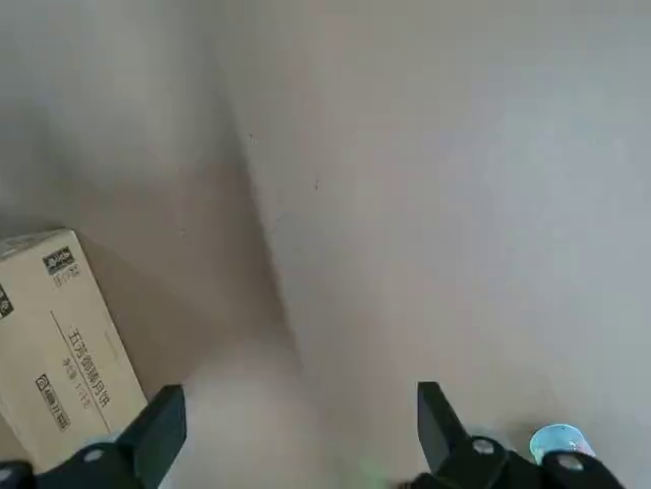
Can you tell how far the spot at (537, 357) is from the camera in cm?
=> roughly 57.4 cm
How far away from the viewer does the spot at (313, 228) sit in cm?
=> roughly 52.1 cm
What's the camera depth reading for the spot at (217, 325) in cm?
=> roughly 58.3 cm
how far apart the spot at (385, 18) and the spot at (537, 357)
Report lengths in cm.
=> roughly 50.1 cm
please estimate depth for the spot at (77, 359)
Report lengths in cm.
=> roughly 51.2 cm
